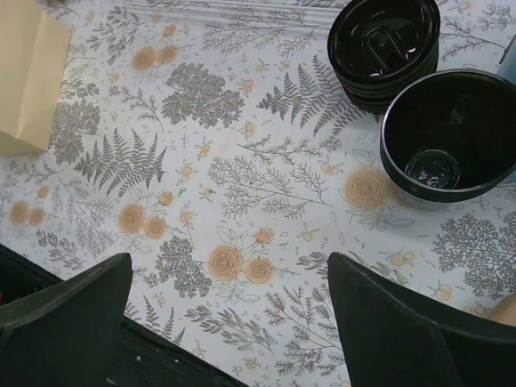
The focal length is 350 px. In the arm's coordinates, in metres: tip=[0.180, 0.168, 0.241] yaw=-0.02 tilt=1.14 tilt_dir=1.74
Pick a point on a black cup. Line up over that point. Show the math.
Black cup: at (447, 149)
Spot straight below the gripper: (314, 285)
Error right in the picture ≈ 0.129 m
Error up in the picture ≈ 0.116 m
Picture right, in the arm's axes = (cos(yaw), sin(yaw)) = (cos(-0.02), sin(-0.02)) = (1.000, -0.020)
Picture up, in the arm's axes = (-sin(yaw), cos(yaw)) = (0.020, 1.000)
Move = error right × picture right + error up × picture up = 0.129 × (1.000, -0.020) + 0.116 × (0.020, 1.000) = (0.131, 0.113) m
New position = tip + move = (0.180, 0.168) + (0.131, 0.113) = (0.311, 0.281) m
Distance to move = √(0.131² + 0.113²) = 0.173 m
Lined up before moving (within 0.02 m)? 0.173 ≥ 0.02, so no
